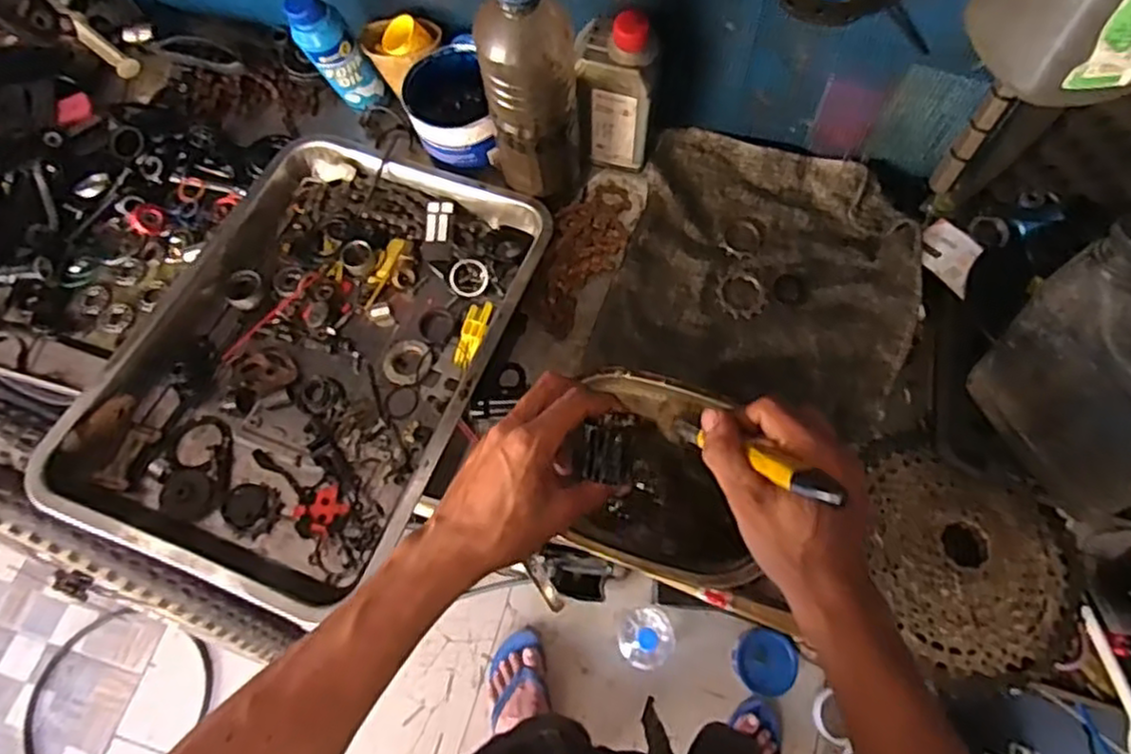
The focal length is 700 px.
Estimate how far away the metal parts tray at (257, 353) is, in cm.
61.6
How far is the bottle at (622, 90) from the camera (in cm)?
65.3
